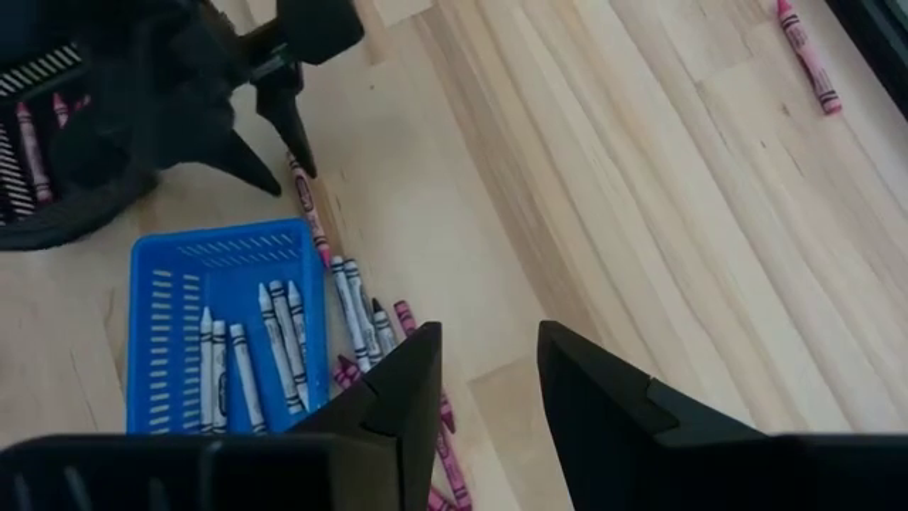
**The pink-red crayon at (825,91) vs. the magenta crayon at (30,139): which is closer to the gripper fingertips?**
The pink-red crayon

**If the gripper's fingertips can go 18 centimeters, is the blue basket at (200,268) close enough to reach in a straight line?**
No

